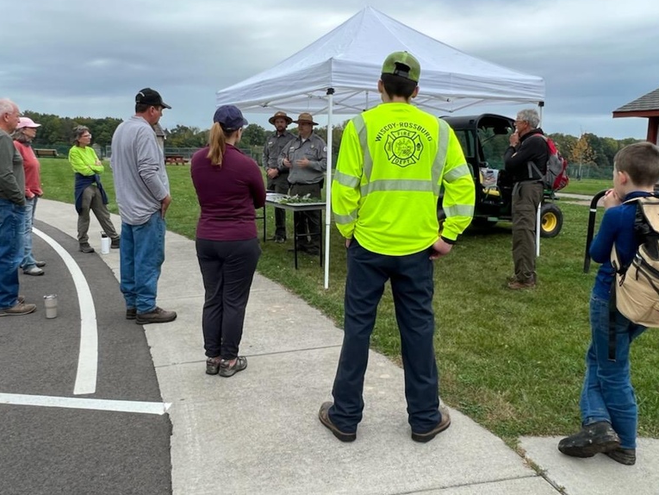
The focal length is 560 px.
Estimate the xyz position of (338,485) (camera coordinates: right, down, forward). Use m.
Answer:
(0.04, 1.18, 2.82)

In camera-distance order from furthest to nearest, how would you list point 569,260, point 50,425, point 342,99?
point 342,99
point 569,260
point 50,425

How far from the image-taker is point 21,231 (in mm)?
5395

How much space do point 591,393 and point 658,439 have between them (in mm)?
607

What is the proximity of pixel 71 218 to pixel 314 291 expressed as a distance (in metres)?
8.48

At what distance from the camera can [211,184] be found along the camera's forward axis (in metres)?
3.88

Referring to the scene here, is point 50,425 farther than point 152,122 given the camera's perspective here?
No

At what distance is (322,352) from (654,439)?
7.57ft

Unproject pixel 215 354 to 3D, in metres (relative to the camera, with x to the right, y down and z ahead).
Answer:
(-0.85, 0.79, 4.11)

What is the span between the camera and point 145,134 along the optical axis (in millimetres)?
4793

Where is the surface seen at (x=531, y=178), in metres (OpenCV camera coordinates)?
(2.39, -0.82, 6.70)

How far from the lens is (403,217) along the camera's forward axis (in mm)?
2977

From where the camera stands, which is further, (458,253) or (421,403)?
(458,253)

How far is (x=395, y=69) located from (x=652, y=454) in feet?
8.33

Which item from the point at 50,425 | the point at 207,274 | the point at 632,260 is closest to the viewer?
the point at 632,260

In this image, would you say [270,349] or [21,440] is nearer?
[21,440]

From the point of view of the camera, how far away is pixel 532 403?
3.71 metres

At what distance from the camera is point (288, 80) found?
23.3 feet

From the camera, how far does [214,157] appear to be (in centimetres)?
378

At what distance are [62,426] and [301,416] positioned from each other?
4.77ft

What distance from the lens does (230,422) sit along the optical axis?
3.43m

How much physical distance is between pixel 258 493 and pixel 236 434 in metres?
0.59

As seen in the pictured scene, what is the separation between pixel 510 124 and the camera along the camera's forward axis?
11131 millimetres
